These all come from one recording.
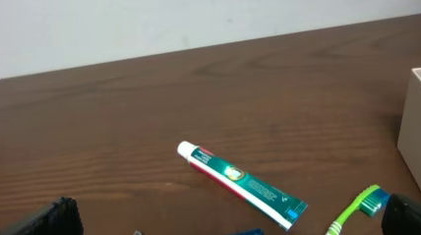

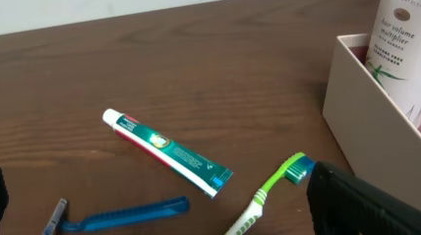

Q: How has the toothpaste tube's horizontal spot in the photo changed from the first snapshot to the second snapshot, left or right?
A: left
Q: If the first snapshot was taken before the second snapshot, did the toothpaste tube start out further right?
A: yes
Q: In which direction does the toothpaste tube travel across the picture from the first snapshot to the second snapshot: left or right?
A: left
